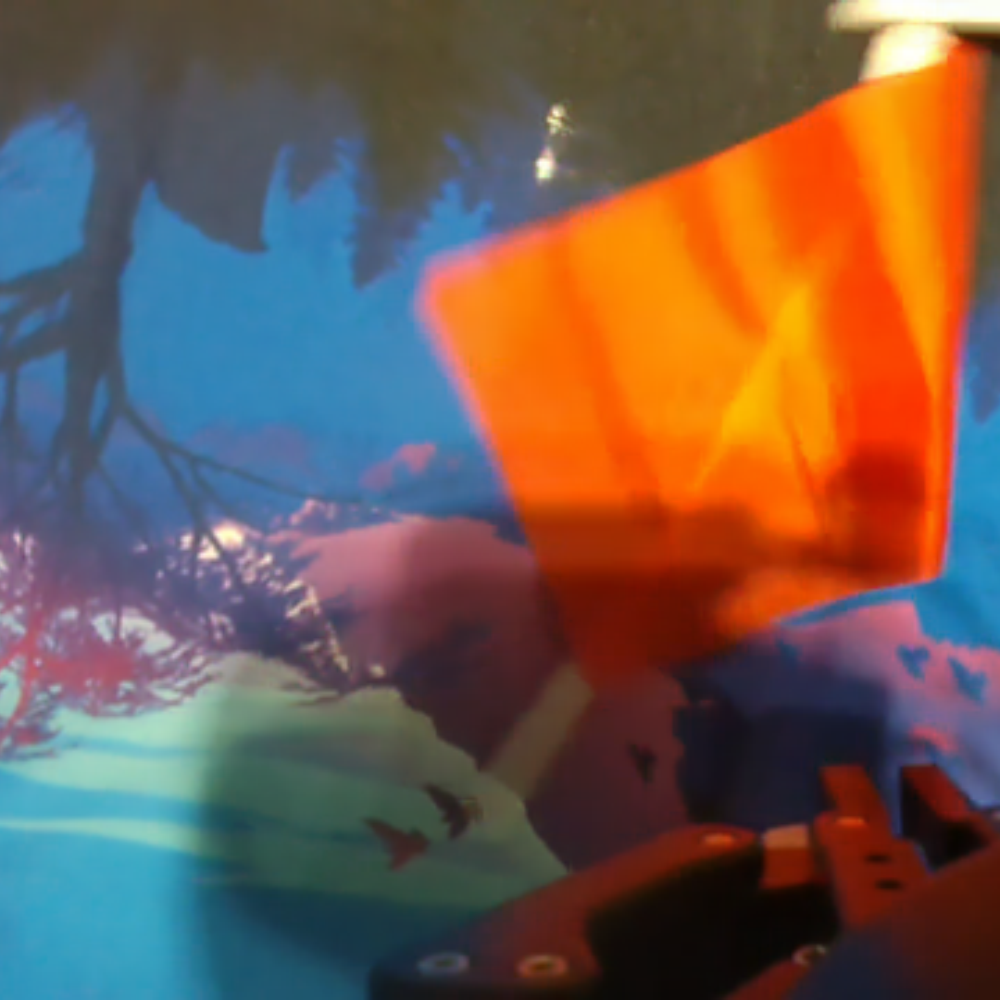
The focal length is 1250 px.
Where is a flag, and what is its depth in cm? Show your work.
Position in the image: (726, 362)
Opposite edges: (513, 494), (968, 301)
Apparent size = √((968 − 513)² + (494 − 301)²) = 494 px
True size ≈ 15.2 cm
Distance = focal length × true size ÷ apparent size = 1250 × 15.2 ÷ 494 = 38.5 cm
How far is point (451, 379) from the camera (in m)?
0.375
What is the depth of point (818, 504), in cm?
39.2
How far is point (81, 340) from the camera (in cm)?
36.3
